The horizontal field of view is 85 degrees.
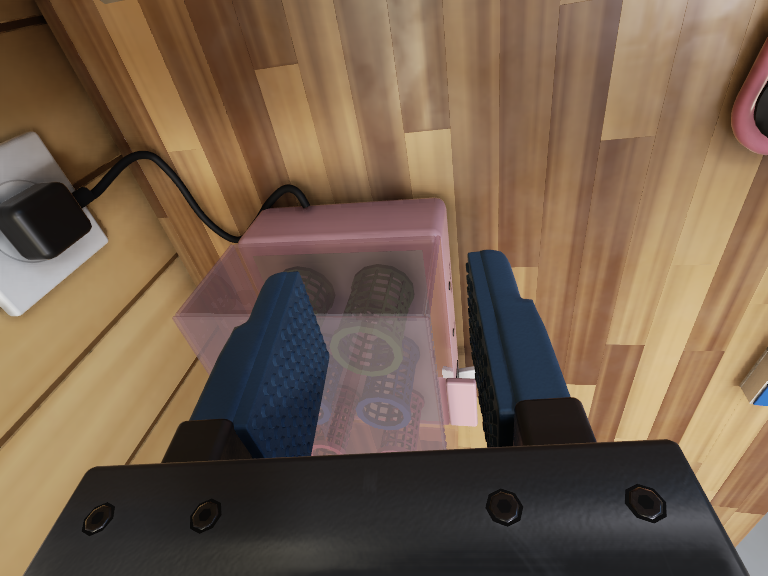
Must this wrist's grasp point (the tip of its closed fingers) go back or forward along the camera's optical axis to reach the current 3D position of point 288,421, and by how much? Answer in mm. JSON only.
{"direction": "back", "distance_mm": 27}

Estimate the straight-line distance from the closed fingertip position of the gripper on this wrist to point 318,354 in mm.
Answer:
27

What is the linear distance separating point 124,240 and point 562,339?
14.98 inches

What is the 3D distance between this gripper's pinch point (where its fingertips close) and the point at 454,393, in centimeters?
17.3

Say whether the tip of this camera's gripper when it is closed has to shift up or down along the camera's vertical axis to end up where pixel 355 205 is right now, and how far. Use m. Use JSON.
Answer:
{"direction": "up", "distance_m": 0.069}

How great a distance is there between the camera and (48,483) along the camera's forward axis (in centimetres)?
27.6

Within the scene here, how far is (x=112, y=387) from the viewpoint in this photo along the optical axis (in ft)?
1.064

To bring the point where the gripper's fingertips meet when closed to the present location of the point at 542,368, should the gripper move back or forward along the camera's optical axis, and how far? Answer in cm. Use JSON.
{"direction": "back", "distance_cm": 5.0}

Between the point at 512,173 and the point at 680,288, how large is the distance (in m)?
0.165

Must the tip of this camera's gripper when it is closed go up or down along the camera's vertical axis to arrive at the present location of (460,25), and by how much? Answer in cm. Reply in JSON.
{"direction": "up", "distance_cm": 15.6}

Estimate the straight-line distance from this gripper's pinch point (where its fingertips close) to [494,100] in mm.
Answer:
192

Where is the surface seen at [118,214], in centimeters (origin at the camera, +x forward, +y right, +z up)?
(33.2, -20.9, 5.8)

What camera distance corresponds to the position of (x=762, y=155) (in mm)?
255

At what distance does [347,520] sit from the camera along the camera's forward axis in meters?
0.059

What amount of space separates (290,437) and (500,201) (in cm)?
24.8

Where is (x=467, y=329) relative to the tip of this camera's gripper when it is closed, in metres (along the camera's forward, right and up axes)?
(0.261, 0.076, -0.032)

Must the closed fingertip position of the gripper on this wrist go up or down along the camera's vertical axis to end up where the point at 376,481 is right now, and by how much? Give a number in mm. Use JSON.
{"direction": "down", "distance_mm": 22}

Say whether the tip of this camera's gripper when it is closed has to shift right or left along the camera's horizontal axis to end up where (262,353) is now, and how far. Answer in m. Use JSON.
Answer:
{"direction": "left", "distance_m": 0.030}

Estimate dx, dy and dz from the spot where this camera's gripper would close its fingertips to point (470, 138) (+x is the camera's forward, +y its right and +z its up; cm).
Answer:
(14.8, 5.5, 10.6)

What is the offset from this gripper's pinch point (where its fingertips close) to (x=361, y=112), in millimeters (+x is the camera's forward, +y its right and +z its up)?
(150, -17, 124)
